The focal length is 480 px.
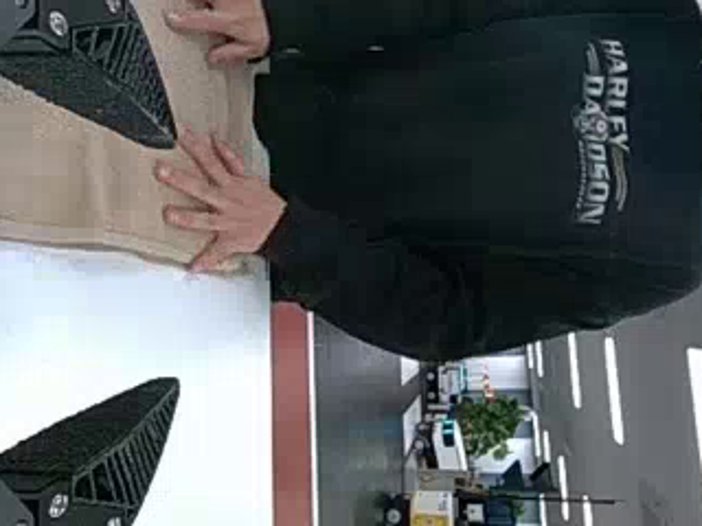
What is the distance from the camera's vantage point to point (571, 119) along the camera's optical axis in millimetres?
548

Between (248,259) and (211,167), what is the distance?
0.460ft

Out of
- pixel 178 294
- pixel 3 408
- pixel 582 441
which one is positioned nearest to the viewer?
pixel 3 408

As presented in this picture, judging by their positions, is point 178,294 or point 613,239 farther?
point 613,239

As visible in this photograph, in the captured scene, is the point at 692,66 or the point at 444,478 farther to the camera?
the point at 444,478

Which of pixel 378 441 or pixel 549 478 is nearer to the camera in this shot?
pixel 378 441

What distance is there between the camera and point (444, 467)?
6587mm

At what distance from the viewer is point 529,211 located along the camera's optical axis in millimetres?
553

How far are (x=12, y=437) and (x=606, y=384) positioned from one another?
7176 mm

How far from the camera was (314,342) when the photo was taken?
3.262m

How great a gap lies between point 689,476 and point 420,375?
4.884m

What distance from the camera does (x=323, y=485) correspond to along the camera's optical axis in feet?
10.515

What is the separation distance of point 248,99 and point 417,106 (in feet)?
0.689

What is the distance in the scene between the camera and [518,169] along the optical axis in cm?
55.2

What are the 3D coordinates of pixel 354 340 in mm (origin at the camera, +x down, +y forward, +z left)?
(694, 4258, -33)

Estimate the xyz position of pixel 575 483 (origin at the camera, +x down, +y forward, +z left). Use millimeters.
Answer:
(4166, 8821, -4249)

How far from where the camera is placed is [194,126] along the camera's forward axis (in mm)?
469

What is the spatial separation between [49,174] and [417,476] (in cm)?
717.3

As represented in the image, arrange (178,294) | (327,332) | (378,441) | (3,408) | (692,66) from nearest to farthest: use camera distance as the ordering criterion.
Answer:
(3,408)
(178,294)
(692,66)
(327,332)
(378,441)

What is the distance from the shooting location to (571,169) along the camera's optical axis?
1.798 ft

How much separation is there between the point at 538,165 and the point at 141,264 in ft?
1.433

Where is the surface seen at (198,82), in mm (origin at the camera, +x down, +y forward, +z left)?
(-184, 487, 155)

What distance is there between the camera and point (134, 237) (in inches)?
14.62
